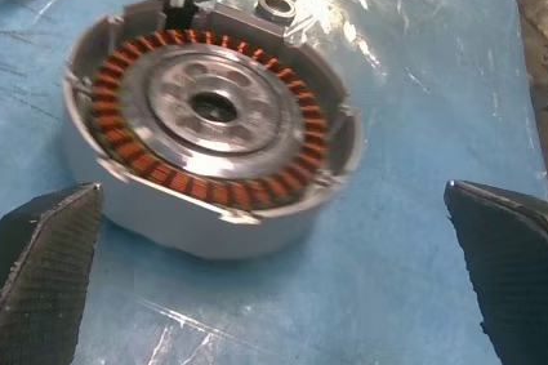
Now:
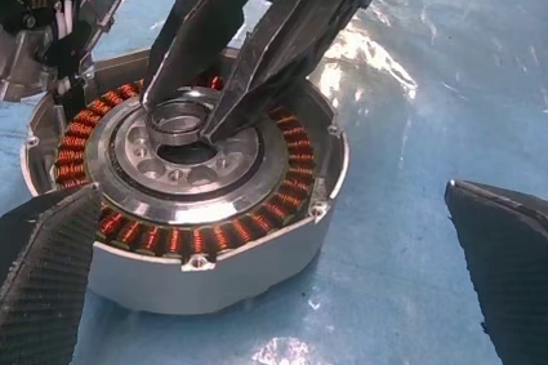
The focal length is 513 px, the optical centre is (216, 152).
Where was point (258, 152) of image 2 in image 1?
moved
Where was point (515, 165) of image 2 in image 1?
[462, 160]
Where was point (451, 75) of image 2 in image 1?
[418, 68]
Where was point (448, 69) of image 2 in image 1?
[415, 61]
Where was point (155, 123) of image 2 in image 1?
moved
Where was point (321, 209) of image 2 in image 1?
moved
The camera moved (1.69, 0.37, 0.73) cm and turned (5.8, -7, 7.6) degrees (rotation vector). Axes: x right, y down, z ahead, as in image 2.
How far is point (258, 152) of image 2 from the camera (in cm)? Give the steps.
In image 1: it moved, so can't triangulate
Depth ≈ 14.5 cm
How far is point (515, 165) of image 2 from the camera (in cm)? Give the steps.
In image 1: (462, 160)
Lens distortion: small
Without the rotation = (462, 160) rotated by (-5.8, 7, -7.6) degrees = (548, 175)
Shift in x = 548 - 515 = 33 px
Pixels from centre = 548 - 216 = 332 px
Depth = (focal length · move right - pixels from centre · move ahead) / shift = (513 · 1.69 - 332 · 0.73) / 33 = (866.97 - 242.36) / 33 = 624.61 / 33 = 18.9 cm
